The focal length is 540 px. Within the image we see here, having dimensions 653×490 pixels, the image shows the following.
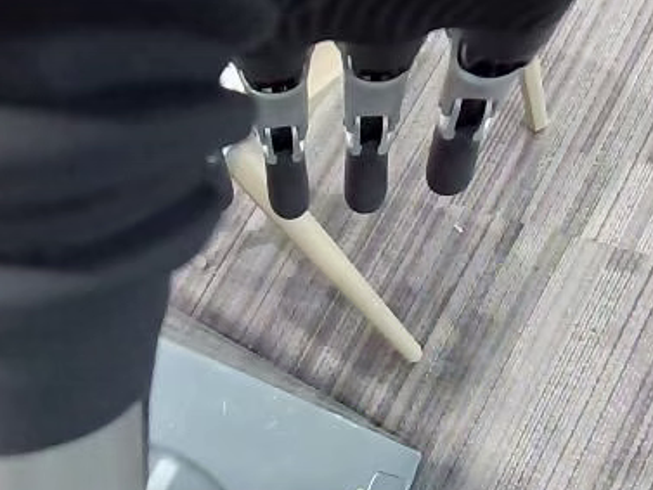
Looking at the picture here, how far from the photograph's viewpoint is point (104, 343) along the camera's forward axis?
58 mm

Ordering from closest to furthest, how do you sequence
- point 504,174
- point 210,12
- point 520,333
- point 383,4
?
point 210,12 → point 383,4 → point 520,333 → point 504,174

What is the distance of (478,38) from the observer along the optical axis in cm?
11.1

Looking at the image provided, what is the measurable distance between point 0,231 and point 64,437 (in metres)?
0.027

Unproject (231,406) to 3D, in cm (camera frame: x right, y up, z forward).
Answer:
(-5.0, -8.5, 27.8)

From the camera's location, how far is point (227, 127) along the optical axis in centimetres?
6.1

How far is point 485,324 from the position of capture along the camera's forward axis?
2.016 feet

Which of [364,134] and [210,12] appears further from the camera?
[364,134]

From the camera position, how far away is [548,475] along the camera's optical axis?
0.519m

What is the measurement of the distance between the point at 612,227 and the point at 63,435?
25.52 inches

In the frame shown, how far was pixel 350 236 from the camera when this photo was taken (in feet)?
2.476

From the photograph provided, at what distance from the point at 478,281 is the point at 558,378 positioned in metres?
0.136

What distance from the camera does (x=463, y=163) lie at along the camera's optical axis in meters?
0.171

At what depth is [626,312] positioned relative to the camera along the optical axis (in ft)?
1.863

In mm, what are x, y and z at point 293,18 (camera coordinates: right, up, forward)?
(-5, 35, 88)

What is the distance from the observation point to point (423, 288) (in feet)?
2.193

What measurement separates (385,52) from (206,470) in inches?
9.08

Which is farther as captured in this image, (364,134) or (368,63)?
(364,134)

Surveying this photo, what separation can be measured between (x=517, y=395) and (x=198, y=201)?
56.6 centimetres

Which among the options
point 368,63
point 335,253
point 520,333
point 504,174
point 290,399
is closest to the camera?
point 368,63

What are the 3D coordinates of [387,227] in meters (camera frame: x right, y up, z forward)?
(0.079, 0.022, 0.737)

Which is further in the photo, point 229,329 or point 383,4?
point 229,329

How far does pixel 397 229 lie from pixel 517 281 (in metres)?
0.167
